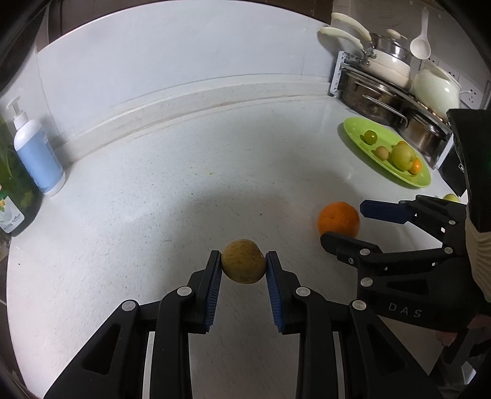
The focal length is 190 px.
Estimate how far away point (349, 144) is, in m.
0.296
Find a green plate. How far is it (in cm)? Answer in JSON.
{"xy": [355, 126], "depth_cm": 32.3}
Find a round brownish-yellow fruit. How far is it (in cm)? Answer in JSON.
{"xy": [242, 261], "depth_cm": 10.1}
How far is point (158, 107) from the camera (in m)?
0.293
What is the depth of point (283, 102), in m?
0.393
